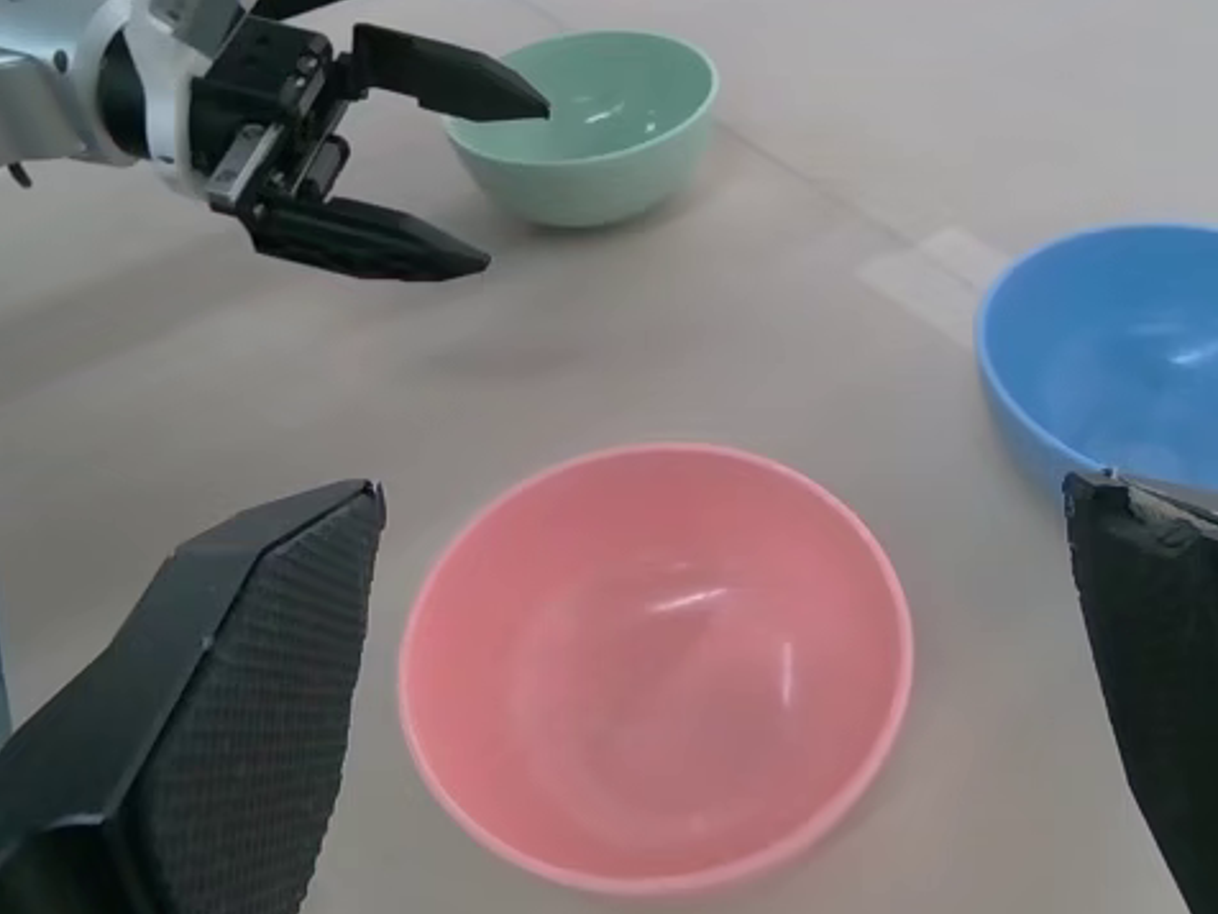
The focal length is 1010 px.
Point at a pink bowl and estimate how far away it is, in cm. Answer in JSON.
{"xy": [658, 646], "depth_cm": 31.6}
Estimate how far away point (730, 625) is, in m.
0.317
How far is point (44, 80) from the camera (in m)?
0.347
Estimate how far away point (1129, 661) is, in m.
0.087
